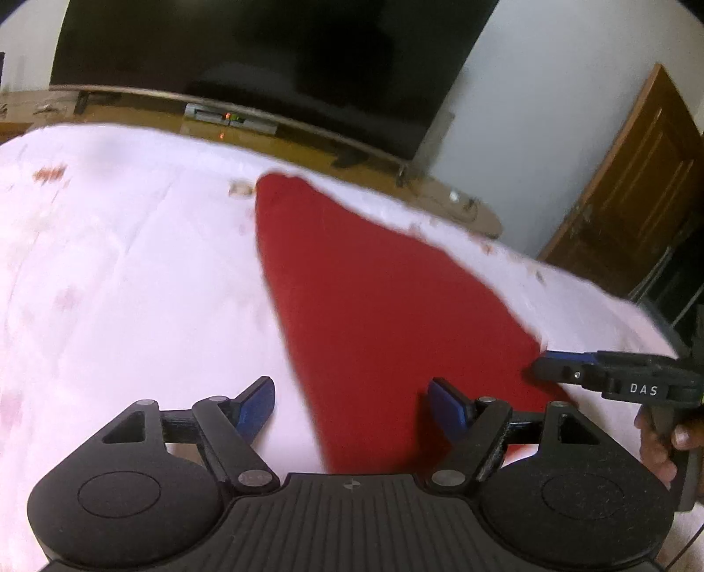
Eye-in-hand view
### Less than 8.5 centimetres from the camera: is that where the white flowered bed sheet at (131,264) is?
No.

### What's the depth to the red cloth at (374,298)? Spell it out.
Twenty-four centimetres.

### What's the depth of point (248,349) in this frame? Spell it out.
Seventeen centimetres.

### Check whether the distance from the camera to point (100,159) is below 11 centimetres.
No.

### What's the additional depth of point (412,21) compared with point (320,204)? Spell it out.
Thirty-two centimetres.

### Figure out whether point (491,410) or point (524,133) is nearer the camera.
Point (491,410).

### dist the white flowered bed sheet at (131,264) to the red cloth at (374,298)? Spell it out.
Seventeen centimetres.

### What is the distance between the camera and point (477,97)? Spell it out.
One hundred one centimetres.

